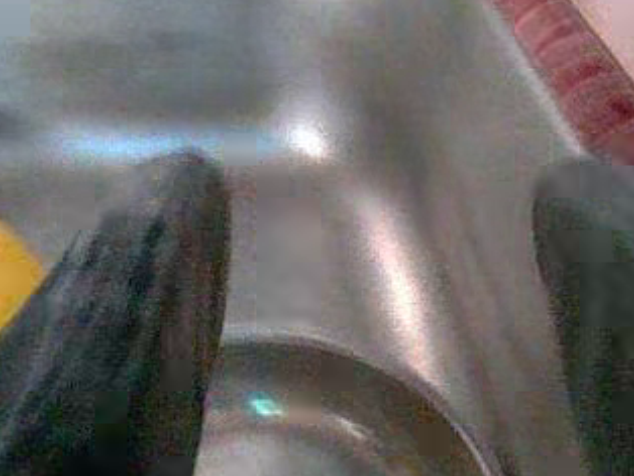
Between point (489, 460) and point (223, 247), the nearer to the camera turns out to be point (223, 247).
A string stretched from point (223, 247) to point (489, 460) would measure 186 mm.
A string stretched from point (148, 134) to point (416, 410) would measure 192 mm.
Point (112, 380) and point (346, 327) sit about 288 mm from each other.
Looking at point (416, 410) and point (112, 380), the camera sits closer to point (112, 380).
